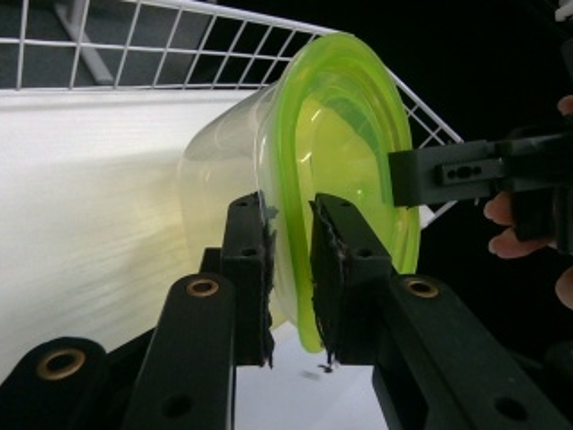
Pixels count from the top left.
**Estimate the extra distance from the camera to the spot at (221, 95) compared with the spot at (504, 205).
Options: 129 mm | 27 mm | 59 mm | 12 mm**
59 mm

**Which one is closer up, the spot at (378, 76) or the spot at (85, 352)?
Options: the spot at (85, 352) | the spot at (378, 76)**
the spot at (85, 352)

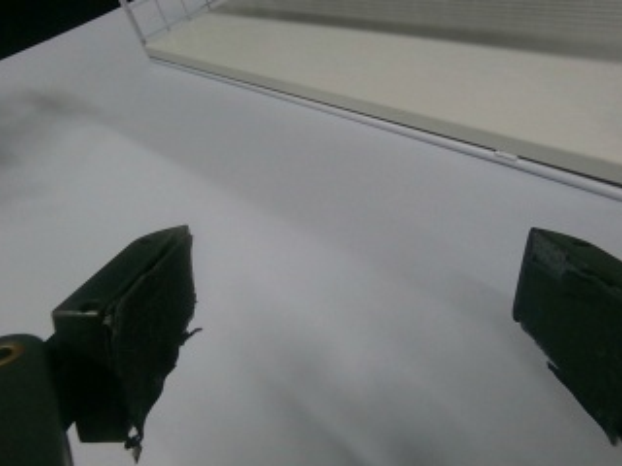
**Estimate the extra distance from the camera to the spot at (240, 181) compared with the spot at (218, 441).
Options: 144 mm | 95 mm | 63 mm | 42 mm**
95 mm

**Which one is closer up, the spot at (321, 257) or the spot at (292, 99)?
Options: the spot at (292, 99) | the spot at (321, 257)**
the spot at (321, 257)

